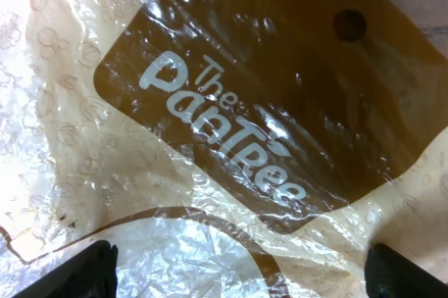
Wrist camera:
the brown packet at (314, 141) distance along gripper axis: 0.01 m.
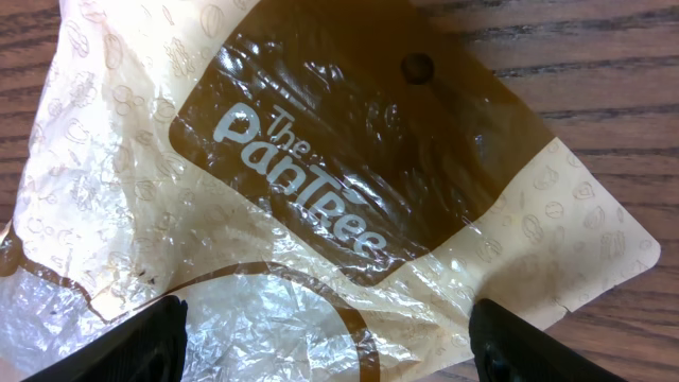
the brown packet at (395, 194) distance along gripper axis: 0.01 m.
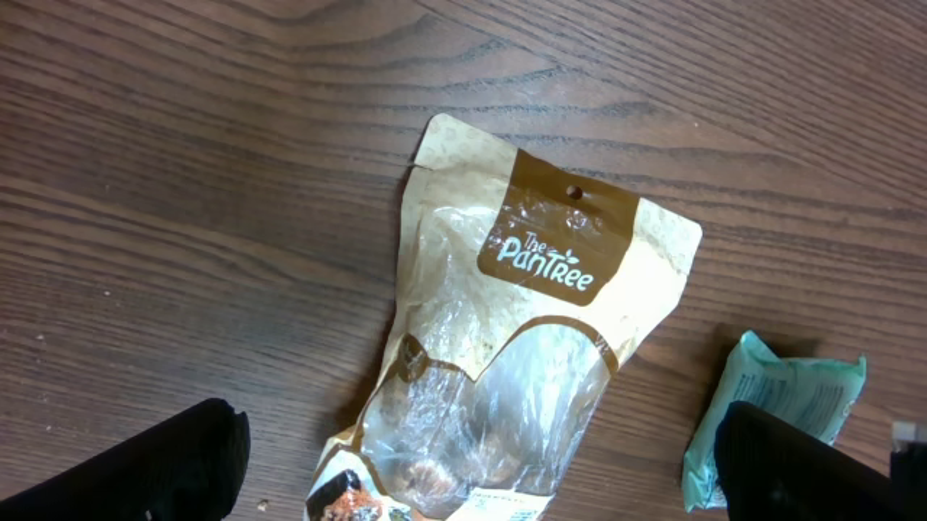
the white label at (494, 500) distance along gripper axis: 0.09 m.
